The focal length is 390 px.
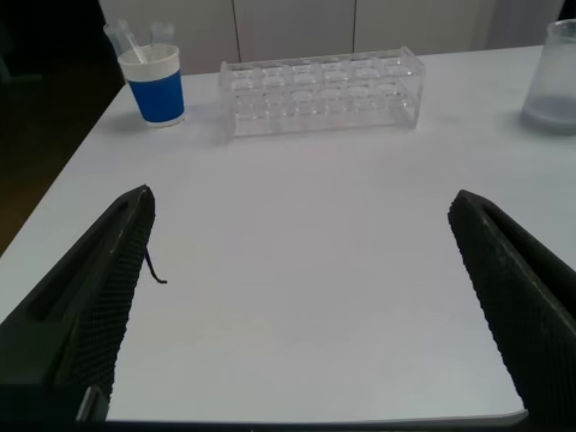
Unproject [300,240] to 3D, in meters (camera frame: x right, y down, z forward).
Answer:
(0.011, 0.022, 0.349)

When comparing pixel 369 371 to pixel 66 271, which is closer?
pixel 66 271

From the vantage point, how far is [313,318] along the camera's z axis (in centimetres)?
28.9

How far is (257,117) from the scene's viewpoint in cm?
48.4

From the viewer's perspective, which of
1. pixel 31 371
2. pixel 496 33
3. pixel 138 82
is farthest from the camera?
pixel 496 33

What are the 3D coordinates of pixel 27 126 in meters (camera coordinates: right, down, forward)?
(-1.656, -0.568, 2.348)

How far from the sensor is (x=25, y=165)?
2.010 meters

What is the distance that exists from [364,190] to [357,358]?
185mm

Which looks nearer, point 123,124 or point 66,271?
point 66,271

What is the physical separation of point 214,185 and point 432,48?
3.432 feet

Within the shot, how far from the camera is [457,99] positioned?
1.781 feet

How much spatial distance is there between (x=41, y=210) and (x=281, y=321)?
29.5cm

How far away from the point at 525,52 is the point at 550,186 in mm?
387

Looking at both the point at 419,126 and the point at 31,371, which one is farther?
the point at 419,126

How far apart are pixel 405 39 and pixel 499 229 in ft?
4.282

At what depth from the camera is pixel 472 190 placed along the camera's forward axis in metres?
0.392

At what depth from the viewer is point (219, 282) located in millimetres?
317

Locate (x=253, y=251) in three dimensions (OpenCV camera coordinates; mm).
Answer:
(-30, 31, 341)

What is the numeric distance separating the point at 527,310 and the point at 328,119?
42.7 cm

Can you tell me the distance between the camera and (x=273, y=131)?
0.493 meters

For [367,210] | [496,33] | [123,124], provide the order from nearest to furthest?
[367,210]
[123,124]
[496,33]

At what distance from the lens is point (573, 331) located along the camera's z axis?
0.072 metres

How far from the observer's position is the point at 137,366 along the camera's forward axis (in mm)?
264
